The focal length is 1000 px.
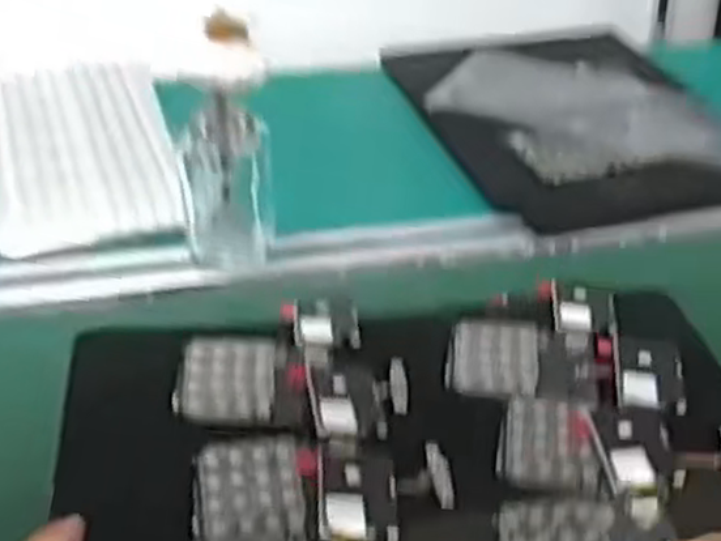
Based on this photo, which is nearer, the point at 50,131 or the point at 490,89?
the point at 50,131

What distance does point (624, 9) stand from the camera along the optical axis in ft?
7.356

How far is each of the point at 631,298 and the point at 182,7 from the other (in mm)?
1926

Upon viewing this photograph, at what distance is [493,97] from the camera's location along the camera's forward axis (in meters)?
0.893

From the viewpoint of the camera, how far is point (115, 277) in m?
0.679

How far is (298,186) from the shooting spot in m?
1.169

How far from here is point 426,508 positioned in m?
0.459

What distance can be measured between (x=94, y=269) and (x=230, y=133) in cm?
13.2

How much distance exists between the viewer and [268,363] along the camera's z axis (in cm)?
53.7

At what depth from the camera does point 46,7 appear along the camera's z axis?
7.662 feet

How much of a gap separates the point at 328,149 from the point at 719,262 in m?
0.545

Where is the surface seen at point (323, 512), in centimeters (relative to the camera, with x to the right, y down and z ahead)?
(-1.7, 11.0, 45.5)

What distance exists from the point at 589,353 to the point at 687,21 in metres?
1.930

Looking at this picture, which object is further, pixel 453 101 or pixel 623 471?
pixel 453 101

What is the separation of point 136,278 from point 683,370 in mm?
358

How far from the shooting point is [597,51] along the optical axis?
938 millimetres

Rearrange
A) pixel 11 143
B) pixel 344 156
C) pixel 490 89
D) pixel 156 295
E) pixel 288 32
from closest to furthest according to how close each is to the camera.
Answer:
pixel 156 295 < pixel 11 143 < pixel 490 89 < pixel 344 156 < pixel 288 32

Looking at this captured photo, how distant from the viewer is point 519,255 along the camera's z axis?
2.263 feet

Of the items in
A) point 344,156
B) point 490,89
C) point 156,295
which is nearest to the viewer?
point 156,295

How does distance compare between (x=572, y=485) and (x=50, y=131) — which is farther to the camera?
(x=50, y=131)

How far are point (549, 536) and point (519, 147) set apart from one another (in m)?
0.406

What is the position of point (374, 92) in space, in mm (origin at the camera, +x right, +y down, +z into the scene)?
(16, -204, 1138)

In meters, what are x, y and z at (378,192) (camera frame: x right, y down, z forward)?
(0.021, -0.090, 1.156)
